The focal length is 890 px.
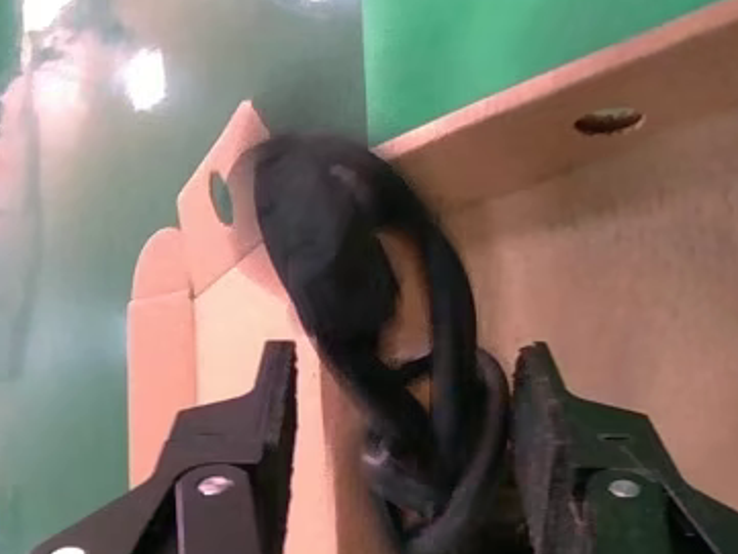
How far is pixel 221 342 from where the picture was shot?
1.400ft

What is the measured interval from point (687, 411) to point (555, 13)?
141mm

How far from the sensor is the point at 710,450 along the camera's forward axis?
24.1 cm

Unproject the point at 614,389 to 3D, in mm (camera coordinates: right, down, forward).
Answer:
(73, 34, 265)

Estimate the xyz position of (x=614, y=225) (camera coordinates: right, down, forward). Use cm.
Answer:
(7.4, -1.5, 27.2)

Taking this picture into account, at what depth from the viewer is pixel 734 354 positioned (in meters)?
0.240

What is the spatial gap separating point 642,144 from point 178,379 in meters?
0.272

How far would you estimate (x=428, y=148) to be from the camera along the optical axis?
0.271 metres

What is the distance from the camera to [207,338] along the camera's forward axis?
0.440 meters

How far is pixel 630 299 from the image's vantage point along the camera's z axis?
0.870 ft

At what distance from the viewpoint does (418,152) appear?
0.276 m

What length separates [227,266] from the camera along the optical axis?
1.376ft
